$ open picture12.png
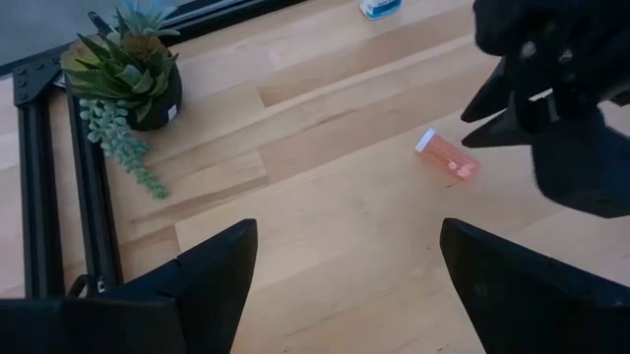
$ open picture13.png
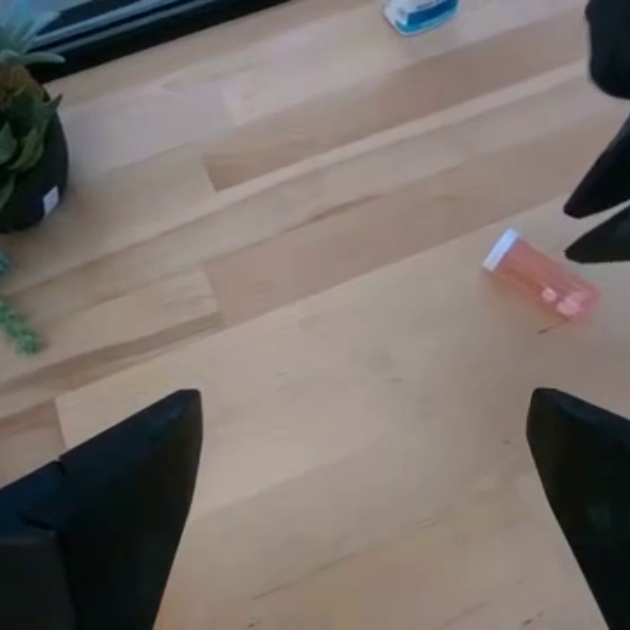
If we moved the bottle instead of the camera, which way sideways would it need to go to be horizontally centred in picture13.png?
Left.

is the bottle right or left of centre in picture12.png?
Right.

